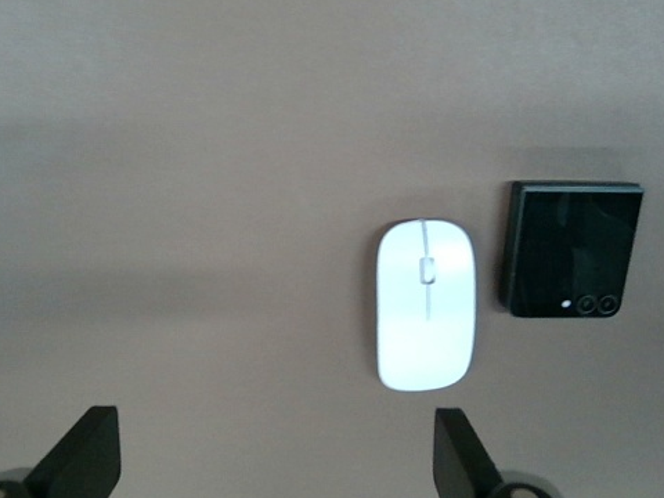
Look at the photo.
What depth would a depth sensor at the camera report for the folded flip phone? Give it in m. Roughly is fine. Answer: 0.32 meters
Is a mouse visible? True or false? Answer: True
